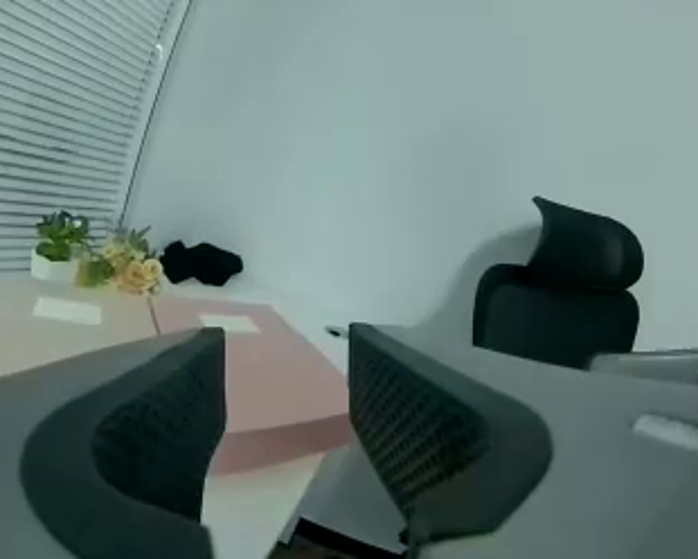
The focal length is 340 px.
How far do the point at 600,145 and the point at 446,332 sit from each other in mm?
598

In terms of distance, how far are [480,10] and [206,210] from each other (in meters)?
1.00

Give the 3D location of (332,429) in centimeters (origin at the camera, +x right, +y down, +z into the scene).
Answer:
(-1.6, 17.6, 41.1)

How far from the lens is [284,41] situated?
826 millimetres

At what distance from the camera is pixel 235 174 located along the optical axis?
93.2 cm

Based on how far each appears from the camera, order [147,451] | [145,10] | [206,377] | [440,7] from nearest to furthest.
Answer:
[147,451] → [206,377] → [145,10] → [440,7]

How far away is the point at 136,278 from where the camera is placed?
0.60 metres

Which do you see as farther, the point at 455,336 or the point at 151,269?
the point at 455,336

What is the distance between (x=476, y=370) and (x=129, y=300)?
0.54m

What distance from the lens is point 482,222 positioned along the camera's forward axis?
2.688 feet

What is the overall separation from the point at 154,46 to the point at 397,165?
2.244 ft

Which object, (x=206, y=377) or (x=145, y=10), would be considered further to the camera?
(x=145, y=10)

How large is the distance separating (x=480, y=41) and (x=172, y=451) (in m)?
0.99

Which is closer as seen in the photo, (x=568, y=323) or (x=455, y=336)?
(x=568, y=323)

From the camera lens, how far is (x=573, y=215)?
0.66 metres

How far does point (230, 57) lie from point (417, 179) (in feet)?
2.11

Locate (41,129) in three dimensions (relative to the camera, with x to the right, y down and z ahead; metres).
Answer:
(-0.566, -0.233, 0.431)

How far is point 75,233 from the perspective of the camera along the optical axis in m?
0.48

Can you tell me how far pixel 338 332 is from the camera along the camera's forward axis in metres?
0.83

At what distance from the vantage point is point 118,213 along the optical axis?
2.239 feet

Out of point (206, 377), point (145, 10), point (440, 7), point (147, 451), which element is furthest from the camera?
point (440, 7)

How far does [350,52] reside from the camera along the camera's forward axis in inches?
31.43

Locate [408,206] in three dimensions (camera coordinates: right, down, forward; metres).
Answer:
(0.153, -0.178, 0.849)
